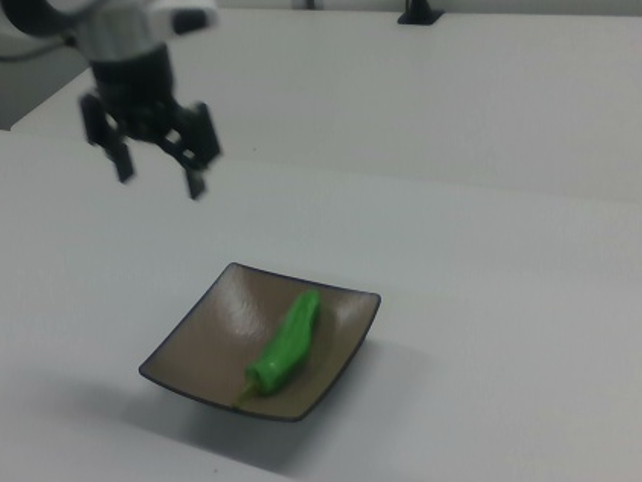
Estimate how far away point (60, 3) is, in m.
0.71
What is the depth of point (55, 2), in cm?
70.6
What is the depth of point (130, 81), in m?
0.83
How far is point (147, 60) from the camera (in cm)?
82.9
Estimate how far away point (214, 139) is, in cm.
87.8
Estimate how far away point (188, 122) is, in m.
0.85
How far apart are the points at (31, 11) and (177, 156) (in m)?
0.23
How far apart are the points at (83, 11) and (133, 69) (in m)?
0.10
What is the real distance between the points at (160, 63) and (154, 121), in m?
0.06
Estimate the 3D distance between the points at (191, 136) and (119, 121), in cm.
7.9
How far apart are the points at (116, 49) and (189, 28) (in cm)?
6.9
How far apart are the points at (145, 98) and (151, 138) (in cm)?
5.1
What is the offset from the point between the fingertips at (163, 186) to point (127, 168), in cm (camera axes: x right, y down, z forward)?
-3.9, -1.9, 1.4
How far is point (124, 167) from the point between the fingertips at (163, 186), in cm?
4.7
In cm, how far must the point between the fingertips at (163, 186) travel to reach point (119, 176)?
4.9
